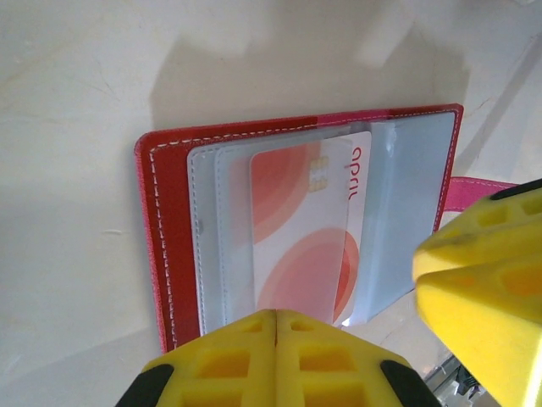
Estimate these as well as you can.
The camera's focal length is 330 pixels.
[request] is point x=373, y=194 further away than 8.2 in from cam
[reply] No.
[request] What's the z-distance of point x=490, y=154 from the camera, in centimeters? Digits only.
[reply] 21.9
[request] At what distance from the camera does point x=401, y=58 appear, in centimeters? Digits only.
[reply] 13.1
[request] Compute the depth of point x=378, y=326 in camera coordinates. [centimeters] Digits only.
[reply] 19.6
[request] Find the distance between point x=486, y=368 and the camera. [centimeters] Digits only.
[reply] 8.7
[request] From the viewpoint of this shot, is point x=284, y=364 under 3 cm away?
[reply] No.
